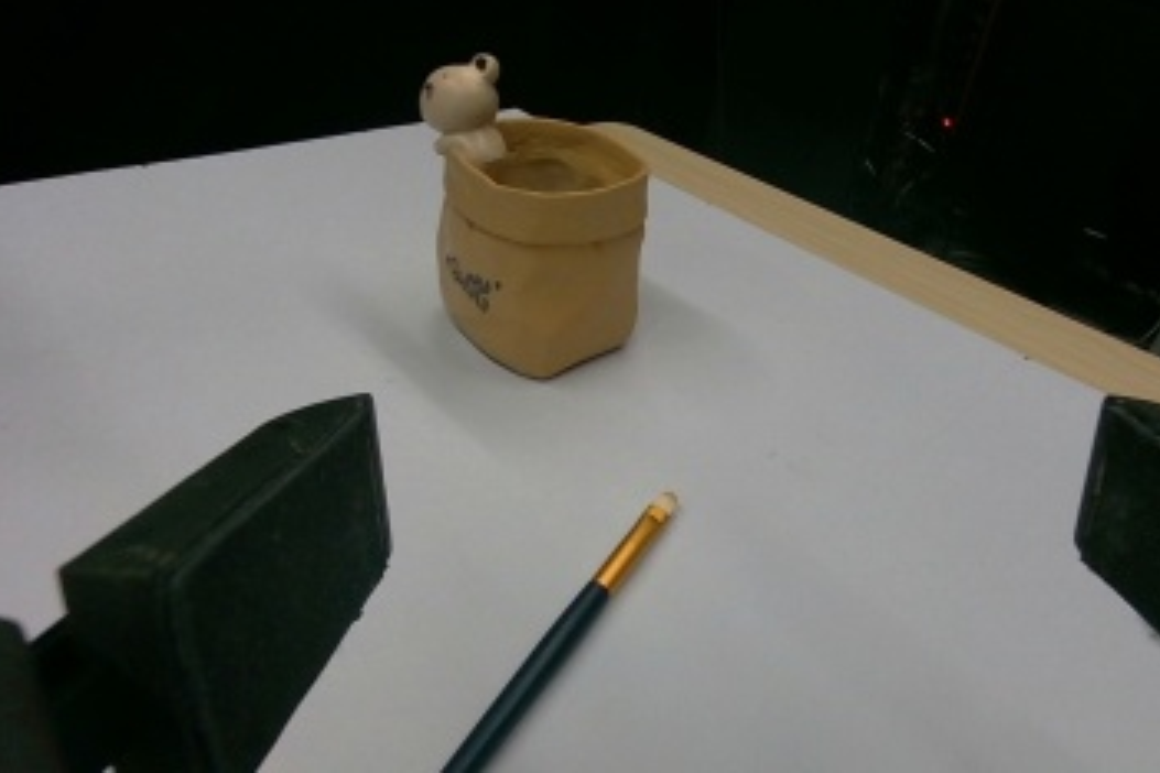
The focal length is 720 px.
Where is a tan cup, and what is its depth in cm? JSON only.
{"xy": [540, 222], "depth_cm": 23.5}
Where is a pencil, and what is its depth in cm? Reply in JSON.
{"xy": [576, 619], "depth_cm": 18.6}
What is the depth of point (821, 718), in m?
0.177
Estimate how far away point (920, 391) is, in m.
0.294
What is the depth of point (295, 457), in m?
0.064
